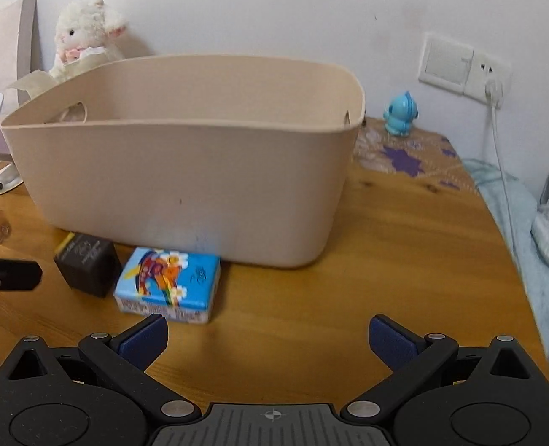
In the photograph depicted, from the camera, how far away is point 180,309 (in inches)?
7.26

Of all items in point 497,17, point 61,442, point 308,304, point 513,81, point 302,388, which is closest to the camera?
point 61,442

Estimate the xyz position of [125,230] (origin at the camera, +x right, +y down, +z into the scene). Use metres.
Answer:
(-0.107, 0.004, 0.207)

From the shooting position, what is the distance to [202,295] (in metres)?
0.189

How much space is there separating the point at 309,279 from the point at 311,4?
432 mm

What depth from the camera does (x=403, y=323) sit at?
20.2 cm

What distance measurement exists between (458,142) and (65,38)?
2.376 feet

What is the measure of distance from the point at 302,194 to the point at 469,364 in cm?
12.1

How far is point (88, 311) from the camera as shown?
192 mm

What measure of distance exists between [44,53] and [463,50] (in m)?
0.843

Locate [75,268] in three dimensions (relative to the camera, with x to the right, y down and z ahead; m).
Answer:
(-0.139, 0.029, 0.186)

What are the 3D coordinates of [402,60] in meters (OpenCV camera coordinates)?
(0.209, -0.273, 0.440)

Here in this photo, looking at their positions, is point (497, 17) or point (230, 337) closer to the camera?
point (230, 337)

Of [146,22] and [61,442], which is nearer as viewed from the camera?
[61,442]

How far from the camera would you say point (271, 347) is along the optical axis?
18.6cm

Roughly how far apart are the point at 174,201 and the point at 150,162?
0.029 m

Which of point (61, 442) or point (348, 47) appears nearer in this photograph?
point (61, 442)

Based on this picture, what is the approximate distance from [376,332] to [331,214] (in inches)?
3.78

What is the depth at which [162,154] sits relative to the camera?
15.8 centimetres

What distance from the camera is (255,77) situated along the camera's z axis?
31.5 centimetres

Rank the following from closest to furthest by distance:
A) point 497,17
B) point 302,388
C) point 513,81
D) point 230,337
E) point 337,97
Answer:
point 302,388 → point 230,337 → point 337,97 → point 497,17 → point 513,81

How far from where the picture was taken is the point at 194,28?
0.461 m

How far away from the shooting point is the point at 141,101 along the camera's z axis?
0.344m
